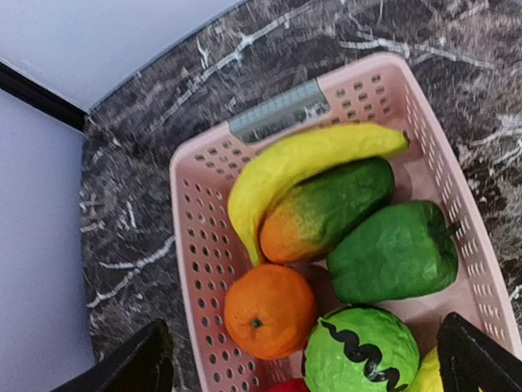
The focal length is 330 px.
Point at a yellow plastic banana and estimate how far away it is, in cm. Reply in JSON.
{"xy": [297, 158], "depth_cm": 24.4}
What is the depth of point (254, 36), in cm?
41.0
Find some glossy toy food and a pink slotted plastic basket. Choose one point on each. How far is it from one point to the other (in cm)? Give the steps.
Glossy toy food: at (331, 210), depth ≈ 23.4 cm
Pink slotted plastic basket: at (197, 249), depth ≈ 25.4 cm
Gap in the image plane ≈ 11.2 cm
Depth gap = 25.4 - 23.4 = 2.0 cm
Distance = √(gap in the image plane² + depth gap²) = √(11.2² + 2.0²) = 11.4 cm
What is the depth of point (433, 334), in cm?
8.1
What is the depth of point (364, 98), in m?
0.255
